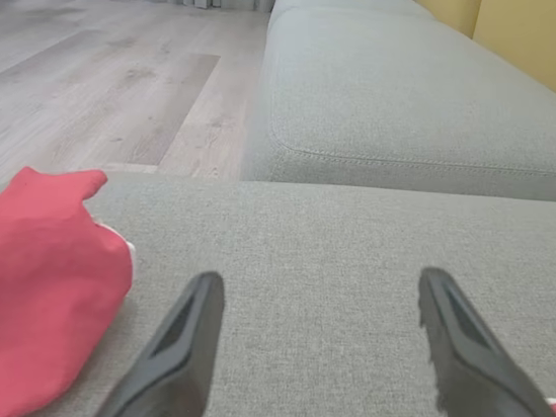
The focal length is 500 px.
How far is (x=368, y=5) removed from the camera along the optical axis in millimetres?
1616

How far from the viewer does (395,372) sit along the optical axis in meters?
0.241

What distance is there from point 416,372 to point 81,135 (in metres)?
1.395

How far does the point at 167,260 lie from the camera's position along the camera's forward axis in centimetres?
32.2

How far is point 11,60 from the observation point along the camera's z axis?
2068 millimetres

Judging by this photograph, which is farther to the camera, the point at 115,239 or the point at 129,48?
the point at 129,48

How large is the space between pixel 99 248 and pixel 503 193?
52.6 cm

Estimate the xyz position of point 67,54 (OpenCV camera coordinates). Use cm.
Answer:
(-89.7, -65.9, 222.6)

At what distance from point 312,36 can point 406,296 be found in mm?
883

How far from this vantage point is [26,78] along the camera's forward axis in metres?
1.878

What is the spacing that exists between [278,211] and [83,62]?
2006 millimetres

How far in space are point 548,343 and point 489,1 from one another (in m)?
1.427

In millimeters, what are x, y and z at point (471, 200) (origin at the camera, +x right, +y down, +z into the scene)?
(177, -7, 441)

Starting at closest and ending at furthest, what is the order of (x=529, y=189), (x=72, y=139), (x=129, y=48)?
(x=529, y=189)
(x=72, y=139)
(x=129, y=48)

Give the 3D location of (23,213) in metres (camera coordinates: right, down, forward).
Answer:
(-0.115, 0.002, 0.233)

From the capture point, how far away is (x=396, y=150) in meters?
0.616

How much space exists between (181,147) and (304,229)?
111.7 cm

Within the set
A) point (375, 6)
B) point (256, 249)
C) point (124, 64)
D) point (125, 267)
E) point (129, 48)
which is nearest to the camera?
point (125, 267)

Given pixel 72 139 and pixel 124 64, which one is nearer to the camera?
pixel 72 139

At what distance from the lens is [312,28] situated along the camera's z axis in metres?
1.154

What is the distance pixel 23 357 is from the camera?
0.718ft

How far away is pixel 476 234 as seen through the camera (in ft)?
1.211

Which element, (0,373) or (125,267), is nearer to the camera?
(0,373)
